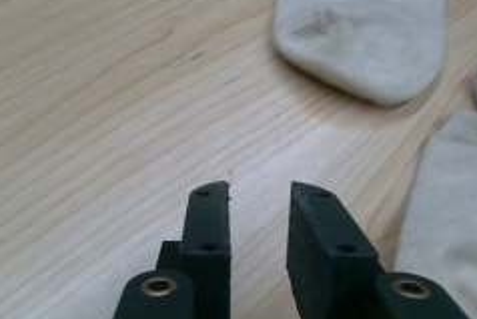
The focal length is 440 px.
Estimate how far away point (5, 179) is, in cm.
15.9
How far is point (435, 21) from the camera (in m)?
0.208
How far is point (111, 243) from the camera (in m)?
0.147
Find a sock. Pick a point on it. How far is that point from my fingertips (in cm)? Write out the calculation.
Where the fingertips would meet: at (253, 223), depth ≈ 11.4 cm
Sock: at (359, 25), depth ≈ 20.1 cm
Forward = object depth − fingertip depth = 20.1 − 11.4 = 8.7 cm
Right of the fingertips ≈ 5.7 cm
Down from the fingertips ≈ -8.6 cm
Total distance = √(forward² + right² + down²) = √(8.7² + 5.7² + (-8.6)²) = 13.5 cm
